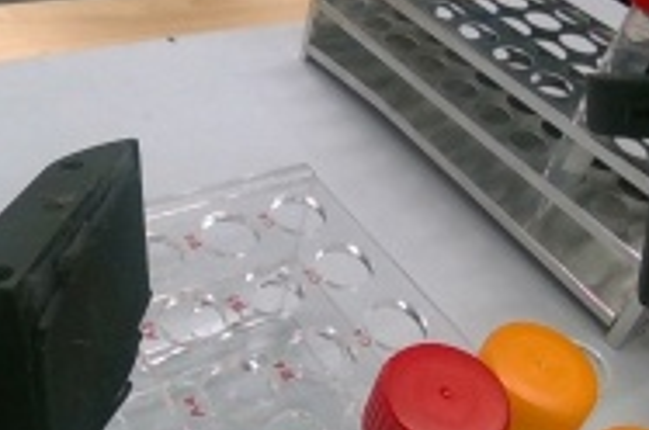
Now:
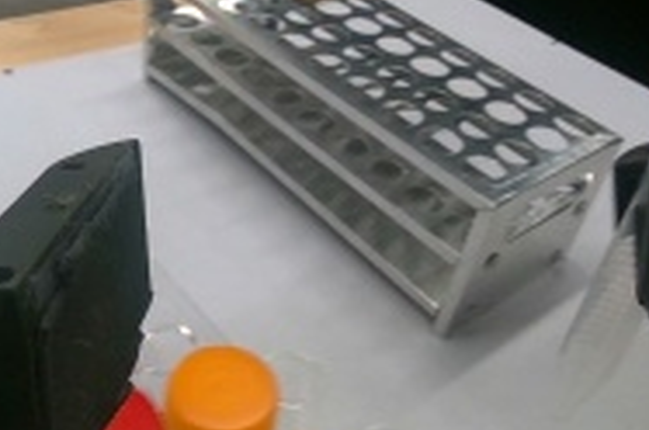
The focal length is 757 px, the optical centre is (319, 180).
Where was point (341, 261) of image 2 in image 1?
[506, 258]
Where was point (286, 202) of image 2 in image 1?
[447, 193]
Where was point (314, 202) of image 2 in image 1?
[480, 196]
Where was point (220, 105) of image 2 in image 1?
[383, 89]
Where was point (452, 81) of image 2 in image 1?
hidden
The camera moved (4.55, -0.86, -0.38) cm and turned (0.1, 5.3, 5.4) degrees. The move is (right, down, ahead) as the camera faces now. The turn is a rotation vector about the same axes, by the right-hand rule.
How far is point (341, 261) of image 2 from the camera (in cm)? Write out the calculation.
Same point in image 1: (506, 258)
Lens distortion: small
Corrected for the turn = (506, 258) rotated by (-0.1, -5.3, -5.4) degrees = (440, 244)
Disparity in x = 440 − 341 = 99 px
Pixels from centre = 440 − 319 = 121 px
Depth = (focal length × move right − pixels from centre × move ahead) / disparity = (757 × 4.55 − 121 × (-0.38)) / 99 = (3444.35 − (-45.98)) / 99 = 3490.33 / 99 = 35.3 cm
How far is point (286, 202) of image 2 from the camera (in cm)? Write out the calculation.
Same point in image 1: (447, 193)
Lens distortion: small
Corrected for the turn = (447, 193) rotated by (-0.1, -5.3, -5.4) degrees = (377, 185)
Disparity in x = 377 − 286 = 91 px
Pixels from centre = 377 − 319 = 58 px
Depth = (focal length × move right − pixels from centre × move ahead) / disparity = (757 × 4.55 − 58 × (-0.38)) / 91 = (3444.35 − (-22.04)) / 91 = 3466.39 / 91 = 38.1 cm
